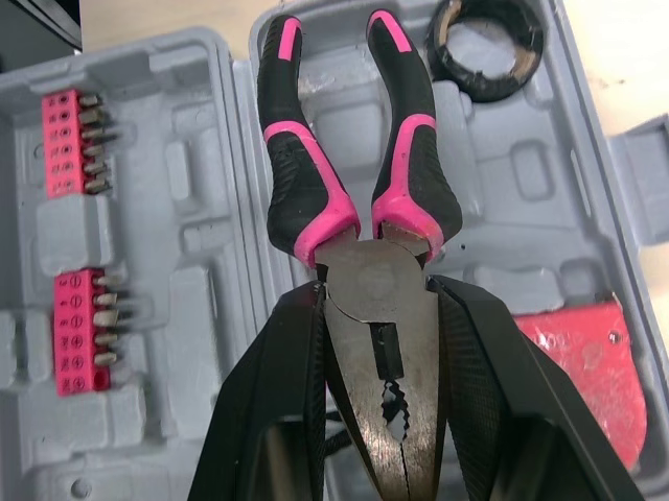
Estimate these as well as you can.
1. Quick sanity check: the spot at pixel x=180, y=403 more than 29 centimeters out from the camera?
no
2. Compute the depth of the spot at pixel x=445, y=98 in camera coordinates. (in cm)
Estimated at 16.1 centimeters.
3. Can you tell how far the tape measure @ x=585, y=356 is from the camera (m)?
Around 0.135 meters.
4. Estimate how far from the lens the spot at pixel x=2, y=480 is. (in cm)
Close to 15.4 centimeters.
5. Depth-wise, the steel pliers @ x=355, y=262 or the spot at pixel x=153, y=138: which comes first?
Closer: the steel pliers @ x=355, y=262
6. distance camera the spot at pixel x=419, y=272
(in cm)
8.9 centimeters or so.
